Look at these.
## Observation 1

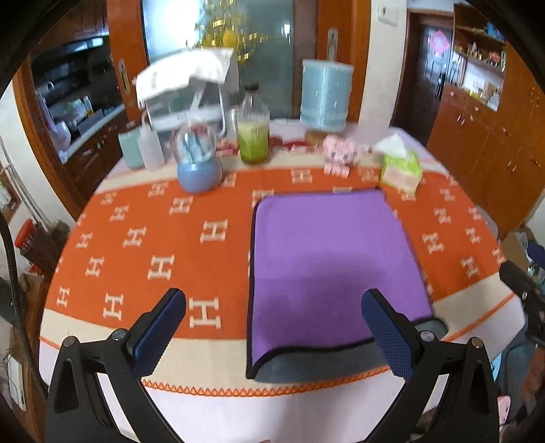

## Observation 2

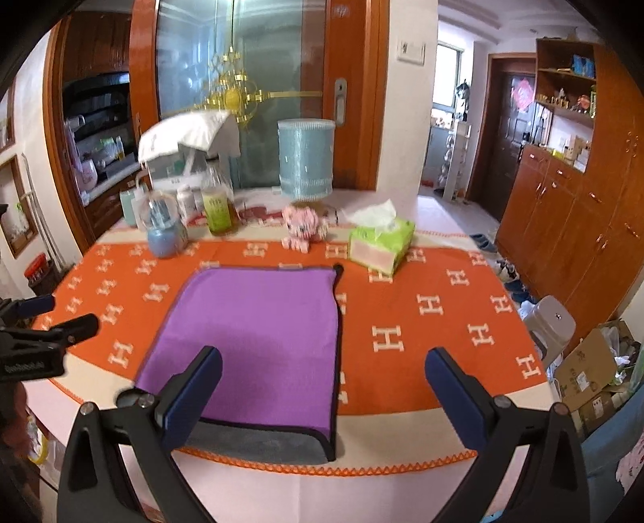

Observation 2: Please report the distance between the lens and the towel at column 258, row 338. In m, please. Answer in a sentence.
The range from the camera to the towel at column 258, row 338 is 0.347 m.
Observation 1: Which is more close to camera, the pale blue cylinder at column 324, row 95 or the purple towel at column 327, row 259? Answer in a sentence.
When the pale blue cylinder at column 324, row 95 and the purple towel at column 327, row 259 are compared by distance to the camera, the closer is the purple towel.
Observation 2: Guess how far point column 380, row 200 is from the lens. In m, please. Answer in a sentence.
The camera sees point column 380, row 200 at a depth of 0.747 m.
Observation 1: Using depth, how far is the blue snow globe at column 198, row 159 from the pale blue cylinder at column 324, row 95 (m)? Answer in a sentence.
The distance from the blue snow globe at column 198, row 159 to the pale blue cylinder at column 324, row 95 is 0.346 m.
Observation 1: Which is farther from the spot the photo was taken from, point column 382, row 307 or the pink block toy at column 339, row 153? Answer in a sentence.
From the camera's viewpoint, the farther of point column 382, row 307 and the pink block toy at column 339, row 153 is the pink block toy at column 339, row 153.
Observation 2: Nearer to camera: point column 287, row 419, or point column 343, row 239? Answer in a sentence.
Measured from the camera, the closer of point column 287, row 419 and point column 343, row 239 is point column 287, row 419.
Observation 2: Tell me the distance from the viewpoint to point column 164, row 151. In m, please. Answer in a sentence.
The photo places point column 164, row 151 at a depth of 0.535 m.
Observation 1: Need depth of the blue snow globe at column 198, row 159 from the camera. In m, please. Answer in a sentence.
The photo places the blue snow globe at column 198, row 159 at a depth of 0.390 m.
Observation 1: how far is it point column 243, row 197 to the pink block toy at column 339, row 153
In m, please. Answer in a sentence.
Point column 243, row 197 and the pink block toy at column 339, row 153 sit about 0.239 m from each other.
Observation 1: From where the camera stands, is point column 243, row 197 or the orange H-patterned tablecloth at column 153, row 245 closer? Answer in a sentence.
Of point column 243, row 197 and the orange H-patterned tablecloth at column 153, row 245, nearest the camera position is the orange H-patterned tablecloth at column 153, row 245.
